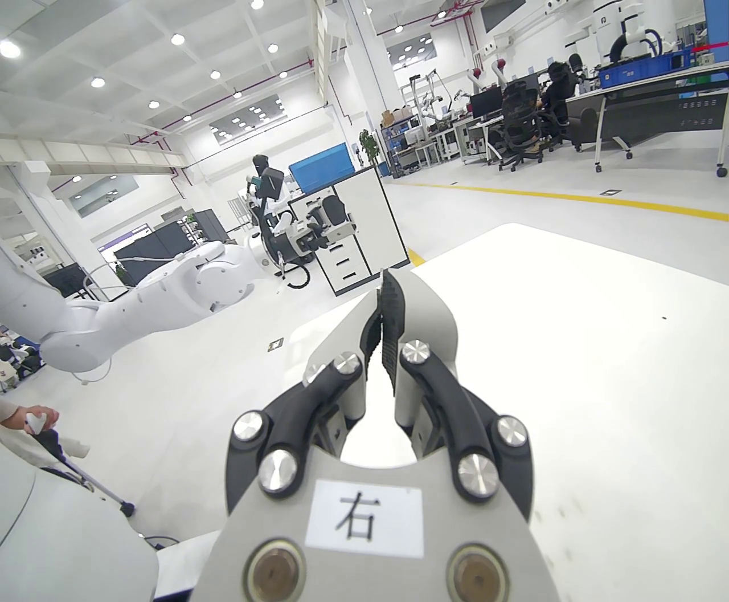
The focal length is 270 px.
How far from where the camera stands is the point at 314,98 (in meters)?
5.367

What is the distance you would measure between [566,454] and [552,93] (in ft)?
13.828

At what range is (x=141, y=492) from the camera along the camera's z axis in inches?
54.19

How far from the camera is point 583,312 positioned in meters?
0.331

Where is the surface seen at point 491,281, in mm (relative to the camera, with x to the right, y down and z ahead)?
(225, -7, 475)

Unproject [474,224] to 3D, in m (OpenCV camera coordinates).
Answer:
(0.970, -0.532, 2.357)

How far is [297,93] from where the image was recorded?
529.9 centimetres

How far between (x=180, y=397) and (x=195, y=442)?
654 millimetres

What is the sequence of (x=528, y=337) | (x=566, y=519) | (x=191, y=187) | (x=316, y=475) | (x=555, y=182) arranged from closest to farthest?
(x=316, y=475) → (x=566, y=519) → (x=528, y=337) → (x=555, y=182) → (x=191, y=187)

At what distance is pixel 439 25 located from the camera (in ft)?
16.349

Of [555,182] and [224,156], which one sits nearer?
[555,182]

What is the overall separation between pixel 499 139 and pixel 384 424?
13.424 ft

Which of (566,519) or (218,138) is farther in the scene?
(218,138)

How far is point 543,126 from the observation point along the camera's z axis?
3.232 metres

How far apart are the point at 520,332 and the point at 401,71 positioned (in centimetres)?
651.4

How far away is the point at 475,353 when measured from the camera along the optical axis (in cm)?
35.6

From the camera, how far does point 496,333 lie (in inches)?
14.46

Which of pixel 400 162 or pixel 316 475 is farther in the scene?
pixel 400 162

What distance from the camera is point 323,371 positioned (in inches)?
3.37

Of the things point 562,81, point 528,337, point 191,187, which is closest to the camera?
point 528,337

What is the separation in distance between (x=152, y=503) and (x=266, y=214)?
5.731ft

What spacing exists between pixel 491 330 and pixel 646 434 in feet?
0.634

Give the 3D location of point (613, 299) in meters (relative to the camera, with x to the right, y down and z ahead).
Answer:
(0.313, 0.017, 0.326)
